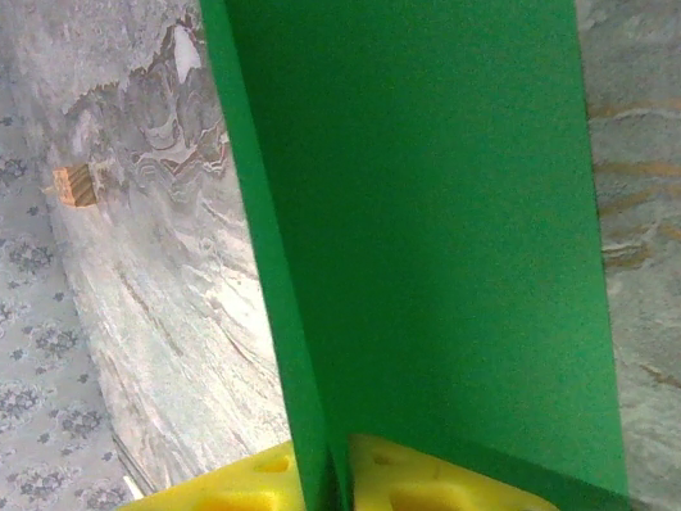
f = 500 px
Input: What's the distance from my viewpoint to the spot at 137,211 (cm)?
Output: 27.5 cm
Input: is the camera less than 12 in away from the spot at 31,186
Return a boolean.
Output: False
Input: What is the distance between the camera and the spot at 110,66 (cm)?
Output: 24.7 cm
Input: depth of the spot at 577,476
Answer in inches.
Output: 3.3 in
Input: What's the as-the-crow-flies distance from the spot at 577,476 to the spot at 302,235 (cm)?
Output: 7.8 cm
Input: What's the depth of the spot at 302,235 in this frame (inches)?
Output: 5.0 in
